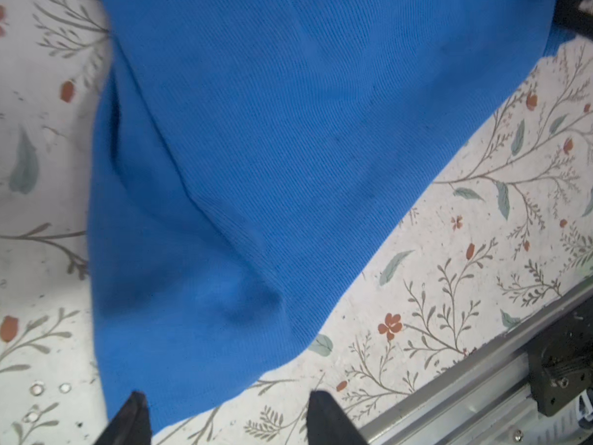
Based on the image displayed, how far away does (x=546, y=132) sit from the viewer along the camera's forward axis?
0.278 m

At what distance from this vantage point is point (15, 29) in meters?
0.113

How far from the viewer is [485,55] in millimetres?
224

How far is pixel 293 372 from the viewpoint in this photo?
0.200 metres

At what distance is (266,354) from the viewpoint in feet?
0.586

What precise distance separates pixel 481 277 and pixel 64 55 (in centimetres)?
29.0

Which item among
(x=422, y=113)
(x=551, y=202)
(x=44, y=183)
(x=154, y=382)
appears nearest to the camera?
(x=44, y=183)

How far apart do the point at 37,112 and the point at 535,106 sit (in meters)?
0.311

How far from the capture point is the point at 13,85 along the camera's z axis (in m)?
0.115

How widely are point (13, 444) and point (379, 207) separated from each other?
0.216m

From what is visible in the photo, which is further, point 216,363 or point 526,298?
point 526,298

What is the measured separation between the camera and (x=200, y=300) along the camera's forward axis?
0.154 meters

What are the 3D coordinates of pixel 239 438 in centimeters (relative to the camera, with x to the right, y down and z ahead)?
(-3.4, 11.8, 18.9)

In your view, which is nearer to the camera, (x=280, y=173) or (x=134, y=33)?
(x=134, y=33)

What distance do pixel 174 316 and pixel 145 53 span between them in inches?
4.40

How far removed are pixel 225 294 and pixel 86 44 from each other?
12.2cm

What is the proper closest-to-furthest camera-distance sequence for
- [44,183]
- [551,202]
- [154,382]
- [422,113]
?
[44,183] → [154,382] → [422,113] → [551,202]

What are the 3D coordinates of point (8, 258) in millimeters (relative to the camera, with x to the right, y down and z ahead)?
(-123, 15, 121)

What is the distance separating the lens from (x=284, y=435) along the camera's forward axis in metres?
0.205

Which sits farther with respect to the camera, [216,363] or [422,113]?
[422,113]

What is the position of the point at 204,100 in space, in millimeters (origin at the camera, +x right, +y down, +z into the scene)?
(-42, -51, 143)

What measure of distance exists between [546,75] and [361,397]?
9.64 inches

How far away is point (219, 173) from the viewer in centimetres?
15.1
